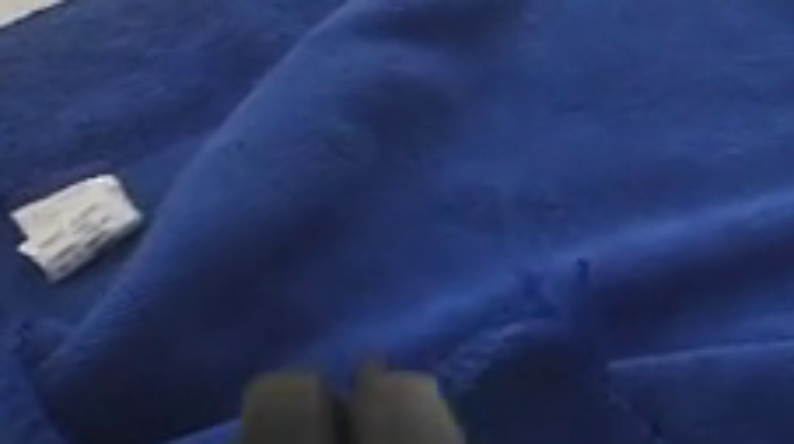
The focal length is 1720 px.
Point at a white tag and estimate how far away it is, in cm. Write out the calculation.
Position in the image: (71, 225)
Edges: (24, 254), (126, 193)
Apparent size = √((126 - 24)² + (254 - 193)²) = 119 px
Actual size ≈ 2.8 cm
Distance = focal length · actual size / apparent size = 1720 · 2.8 / 119 = 40.5 cm
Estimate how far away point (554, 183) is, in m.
0.412
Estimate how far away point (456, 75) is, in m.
0.431
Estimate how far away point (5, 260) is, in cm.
39.9
